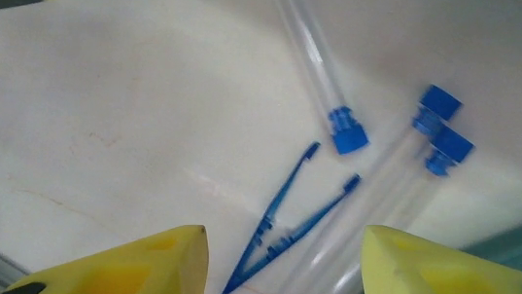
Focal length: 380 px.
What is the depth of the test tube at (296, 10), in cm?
18.3
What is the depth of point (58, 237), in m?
0.236
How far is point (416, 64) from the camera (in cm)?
17.7
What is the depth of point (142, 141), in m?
0.216
